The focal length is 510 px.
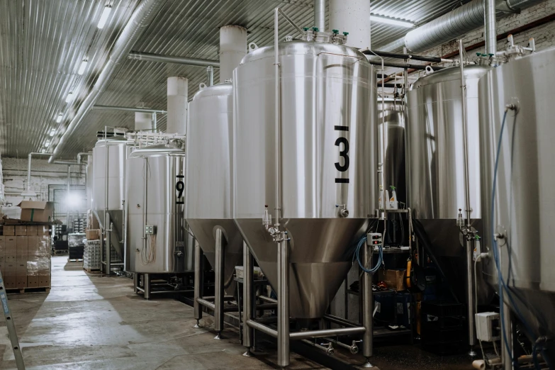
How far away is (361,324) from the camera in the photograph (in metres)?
4.58

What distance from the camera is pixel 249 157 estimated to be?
4512 millimetres

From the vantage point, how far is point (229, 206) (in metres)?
5.92

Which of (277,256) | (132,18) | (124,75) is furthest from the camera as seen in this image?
(124,75)

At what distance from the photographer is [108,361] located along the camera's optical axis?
4820 millimetres

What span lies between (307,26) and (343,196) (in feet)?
23.9

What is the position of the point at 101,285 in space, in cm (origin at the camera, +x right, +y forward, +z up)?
(-378, 1095, -216)

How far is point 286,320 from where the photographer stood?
4.22 m

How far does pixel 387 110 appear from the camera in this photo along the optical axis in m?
6.32

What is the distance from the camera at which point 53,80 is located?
13.4 m

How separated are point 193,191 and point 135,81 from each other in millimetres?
8676

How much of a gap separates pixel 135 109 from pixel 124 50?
7050 mm

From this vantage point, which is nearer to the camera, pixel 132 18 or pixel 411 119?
pixel 411 119

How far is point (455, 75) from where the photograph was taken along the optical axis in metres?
5.22

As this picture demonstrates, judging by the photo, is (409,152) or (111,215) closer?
(409,152)

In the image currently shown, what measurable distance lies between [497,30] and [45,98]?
490 inches

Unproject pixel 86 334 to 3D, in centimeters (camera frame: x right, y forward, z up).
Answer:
(-227, 604, -177)

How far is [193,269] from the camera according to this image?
8.88 meters

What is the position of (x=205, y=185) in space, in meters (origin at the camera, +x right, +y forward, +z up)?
(-0.87, 6.14, 0.00)

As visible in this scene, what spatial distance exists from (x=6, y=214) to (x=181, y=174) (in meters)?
3.40

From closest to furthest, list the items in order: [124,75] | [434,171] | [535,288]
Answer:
[535,288] → [434,171] → [124,75]

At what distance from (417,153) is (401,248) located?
40.5 inches

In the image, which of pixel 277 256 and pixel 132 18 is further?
pixel 132 18
